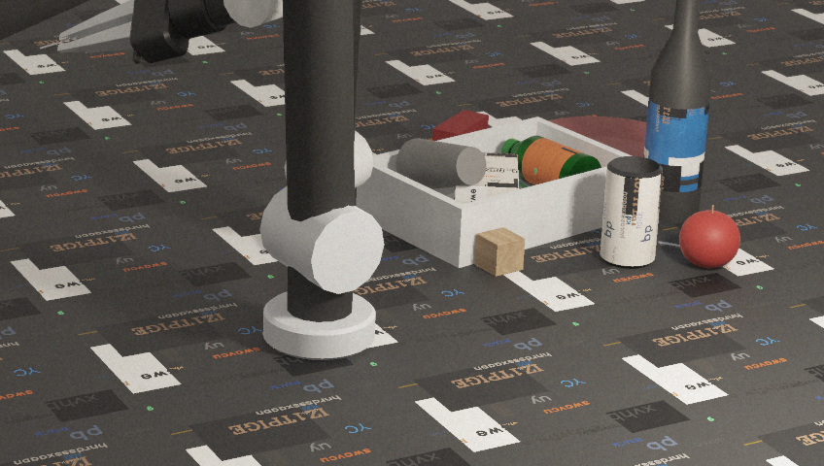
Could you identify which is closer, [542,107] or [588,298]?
[588,298]

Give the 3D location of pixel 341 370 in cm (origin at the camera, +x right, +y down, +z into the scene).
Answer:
(-7.5, 14.6, 234.8)

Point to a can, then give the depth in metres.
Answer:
[631,212], 2.607 metres

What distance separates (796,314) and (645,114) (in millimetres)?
698

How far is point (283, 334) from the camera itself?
93.19 inches

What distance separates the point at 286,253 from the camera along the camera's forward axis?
235.7 cm

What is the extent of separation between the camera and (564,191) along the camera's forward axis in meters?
2.69

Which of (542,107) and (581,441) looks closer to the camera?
(581,441)

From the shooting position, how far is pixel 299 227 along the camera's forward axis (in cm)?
233.4

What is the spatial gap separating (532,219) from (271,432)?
58.7 centimetres

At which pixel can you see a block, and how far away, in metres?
(499, 251), 2.589 metres

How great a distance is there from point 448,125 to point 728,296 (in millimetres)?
515

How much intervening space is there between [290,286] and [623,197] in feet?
1.48

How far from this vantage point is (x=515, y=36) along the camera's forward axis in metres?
3.50

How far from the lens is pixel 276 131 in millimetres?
3039

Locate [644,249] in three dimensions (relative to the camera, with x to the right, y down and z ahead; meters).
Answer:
(0.277, 0.020, 2.630)

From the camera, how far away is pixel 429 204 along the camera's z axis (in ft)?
8.65

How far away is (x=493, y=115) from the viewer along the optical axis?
3.14m

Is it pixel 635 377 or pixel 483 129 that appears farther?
pixel 483 129
